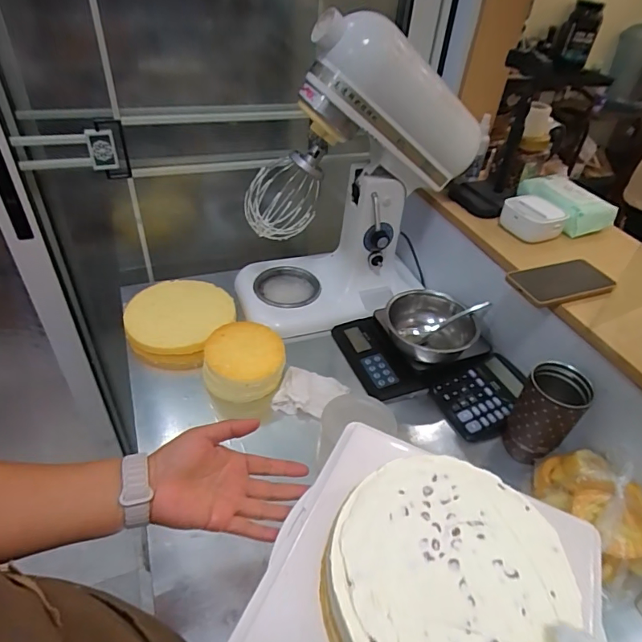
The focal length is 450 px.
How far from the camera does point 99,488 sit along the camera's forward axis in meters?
0.397

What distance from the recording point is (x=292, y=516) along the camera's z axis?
448 mm

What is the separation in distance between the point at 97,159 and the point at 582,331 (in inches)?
33.41

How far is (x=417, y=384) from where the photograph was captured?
2.487 feet

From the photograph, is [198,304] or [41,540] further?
[198,304]

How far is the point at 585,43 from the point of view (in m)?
1.979

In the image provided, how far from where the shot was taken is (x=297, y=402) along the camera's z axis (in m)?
0.711

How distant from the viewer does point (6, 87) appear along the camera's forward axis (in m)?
0.796

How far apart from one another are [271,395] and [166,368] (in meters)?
0.200

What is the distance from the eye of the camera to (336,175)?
1036 millimetres

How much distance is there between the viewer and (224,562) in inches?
21.54

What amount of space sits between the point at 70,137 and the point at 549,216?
2.732ft

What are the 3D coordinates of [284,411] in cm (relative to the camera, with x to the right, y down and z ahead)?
(-5.8, 14.3, 71.5)

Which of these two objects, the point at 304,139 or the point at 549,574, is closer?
the point at 549,574

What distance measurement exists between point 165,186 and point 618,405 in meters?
1.132

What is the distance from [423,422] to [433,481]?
337 mm

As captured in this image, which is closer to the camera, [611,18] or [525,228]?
[525,228]

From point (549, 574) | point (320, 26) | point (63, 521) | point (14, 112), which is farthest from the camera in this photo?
point (14, 112)

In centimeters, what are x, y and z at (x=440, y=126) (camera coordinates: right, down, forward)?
(19.2, -31.1, 72.0)

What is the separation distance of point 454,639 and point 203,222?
1.148 meters

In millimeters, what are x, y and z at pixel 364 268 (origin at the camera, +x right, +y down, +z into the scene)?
(87, -104, 901)

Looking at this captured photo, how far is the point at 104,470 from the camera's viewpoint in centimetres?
41.1

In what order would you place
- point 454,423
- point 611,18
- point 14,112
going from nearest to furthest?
point 454,423 < point 14,112 < point 611,18
